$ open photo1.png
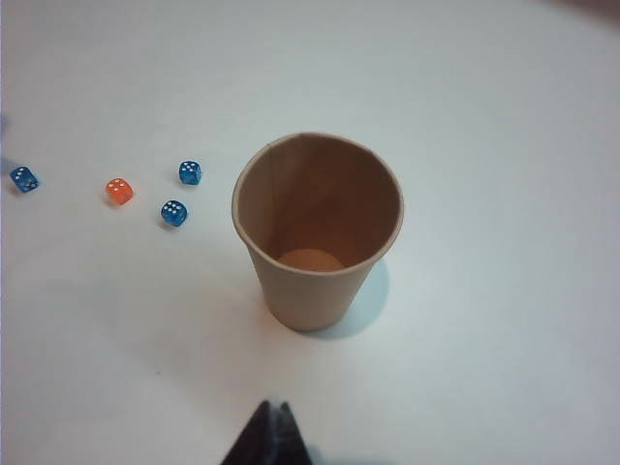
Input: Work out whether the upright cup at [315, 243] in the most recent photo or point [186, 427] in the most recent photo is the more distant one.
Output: The upright cup at [315, 243] in the most recent photo.
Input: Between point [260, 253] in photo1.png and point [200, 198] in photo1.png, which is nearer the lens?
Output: Point [260, 253] in photo1.png.
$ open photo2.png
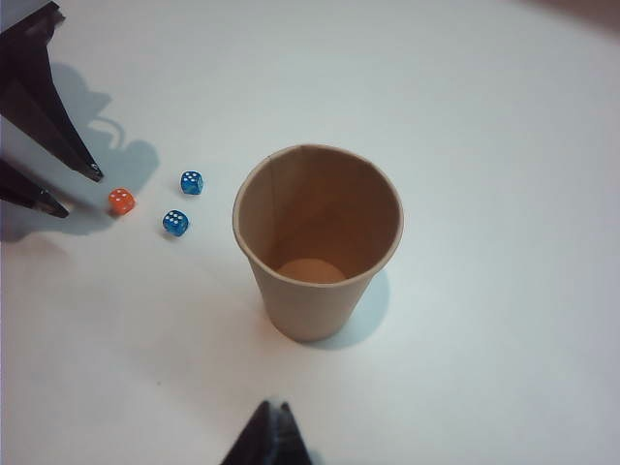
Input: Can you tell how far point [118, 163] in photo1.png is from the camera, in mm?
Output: 316 mm.
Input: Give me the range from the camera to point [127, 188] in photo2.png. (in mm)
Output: 312 mm.
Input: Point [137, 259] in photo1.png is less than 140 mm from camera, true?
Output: No.
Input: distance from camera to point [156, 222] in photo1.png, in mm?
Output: 291 mm.
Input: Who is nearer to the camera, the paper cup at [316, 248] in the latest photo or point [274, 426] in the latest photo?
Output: Point [274, 426] in the latest photo.
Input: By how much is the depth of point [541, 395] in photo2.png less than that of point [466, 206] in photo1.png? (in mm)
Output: 66 mm.
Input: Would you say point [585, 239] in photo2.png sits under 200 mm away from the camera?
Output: No.
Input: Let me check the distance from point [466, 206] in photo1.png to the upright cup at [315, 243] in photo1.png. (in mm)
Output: 117 mm.
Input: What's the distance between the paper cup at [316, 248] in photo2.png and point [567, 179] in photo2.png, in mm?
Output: 211 mm.
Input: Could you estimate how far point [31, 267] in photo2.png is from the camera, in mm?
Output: 273 mm.
